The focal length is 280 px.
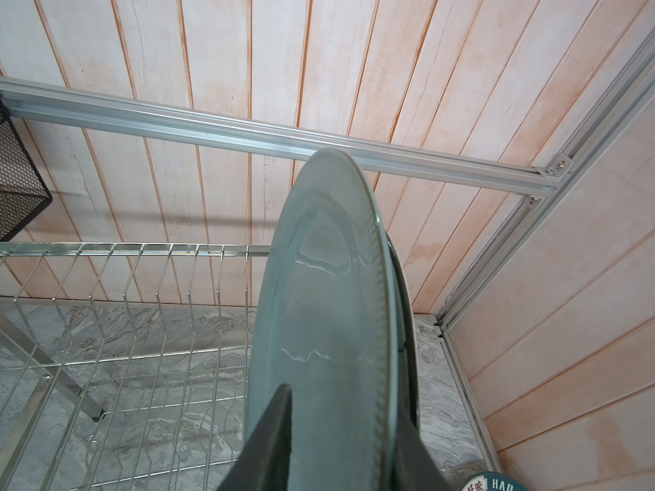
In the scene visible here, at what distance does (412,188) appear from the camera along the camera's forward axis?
1.544ft

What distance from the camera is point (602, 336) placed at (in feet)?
1.286

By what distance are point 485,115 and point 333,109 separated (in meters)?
0.222

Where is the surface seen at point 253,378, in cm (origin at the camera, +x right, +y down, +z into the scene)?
(-6.3, 10.7, 23.9)

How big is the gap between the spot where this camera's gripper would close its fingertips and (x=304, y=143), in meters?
0.326

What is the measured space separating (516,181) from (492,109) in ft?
0.381

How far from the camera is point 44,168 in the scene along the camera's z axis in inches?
15.90

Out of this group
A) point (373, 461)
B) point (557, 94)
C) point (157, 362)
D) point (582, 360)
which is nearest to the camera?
point (373, 461)

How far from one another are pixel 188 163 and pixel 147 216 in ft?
0.422

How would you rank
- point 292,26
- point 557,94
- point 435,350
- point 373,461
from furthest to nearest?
1. point 435,350
2. point 557,94
3. point 292,26
4. point 373,461

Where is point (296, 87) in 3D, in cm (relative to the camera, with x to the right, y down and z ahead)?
(-4.1, -19.5, 35.8)

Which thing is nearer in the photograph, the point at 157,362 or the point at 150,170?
the point at 150,170

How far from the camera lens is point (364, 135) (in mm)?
404

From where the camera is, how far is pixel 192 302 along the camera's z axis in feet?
1.996

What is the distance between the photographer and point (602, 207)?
1.295 feet

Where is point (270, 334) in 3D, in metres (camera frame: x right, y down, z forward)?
(-0.048, 0.070, 0.233)

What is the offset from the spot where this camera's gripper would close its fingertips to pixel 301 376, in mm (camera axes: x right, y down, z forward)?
(-18, 32, 87)

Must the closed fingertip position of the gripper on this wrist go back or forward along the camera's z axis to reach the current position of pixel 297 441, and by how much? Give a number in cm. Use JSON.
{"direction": "back", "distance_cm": 2.6}

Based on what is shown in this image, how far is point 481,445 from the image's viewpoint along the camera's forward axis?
1.679 ft

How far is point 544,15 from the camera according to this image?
318mm

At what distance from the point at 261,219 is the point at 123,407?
1.166ft

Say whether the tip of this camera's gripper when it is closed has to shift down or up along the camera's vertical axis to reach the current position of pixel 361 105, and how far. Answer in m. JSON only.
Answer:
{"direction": "up", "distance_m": 0.231}

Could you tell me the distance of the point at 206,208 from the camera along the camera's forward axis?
0.468m

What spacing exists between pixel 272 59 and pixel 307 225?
261 mm

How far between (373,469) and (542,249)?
1.811 feet

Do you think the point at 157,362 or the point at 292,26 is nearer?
the point at 292,26

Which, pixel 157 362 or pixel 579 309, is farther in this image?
pixel 157 362
